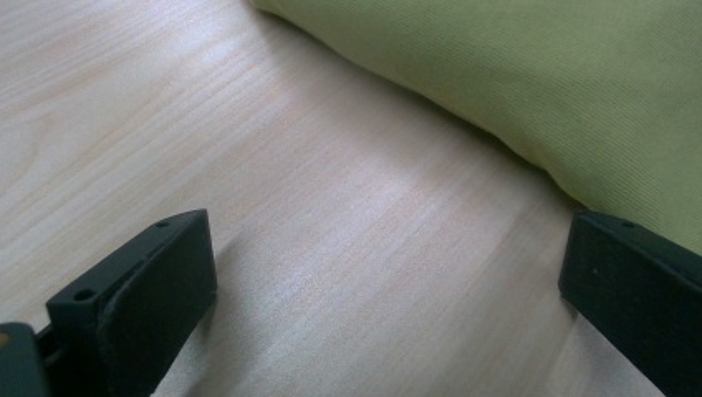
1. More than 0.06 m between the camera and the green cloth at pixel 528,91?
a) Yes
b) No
a) Yes
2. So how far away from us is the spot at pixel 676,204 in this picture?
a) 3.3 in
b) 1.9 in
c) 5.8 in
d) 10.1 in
a) 3.3 in
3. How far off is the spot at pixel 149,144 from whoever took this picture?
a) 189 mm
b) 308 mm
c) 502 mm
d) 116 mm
d) 116 mm
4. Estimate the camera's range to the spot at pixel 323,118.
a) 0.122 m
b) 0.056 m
a) 0.122 m
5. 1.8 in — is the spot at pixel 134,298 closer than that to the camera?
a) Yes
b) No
b) No
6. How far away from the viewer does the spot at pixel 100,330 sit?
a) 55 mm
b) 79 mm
a) 55 mm
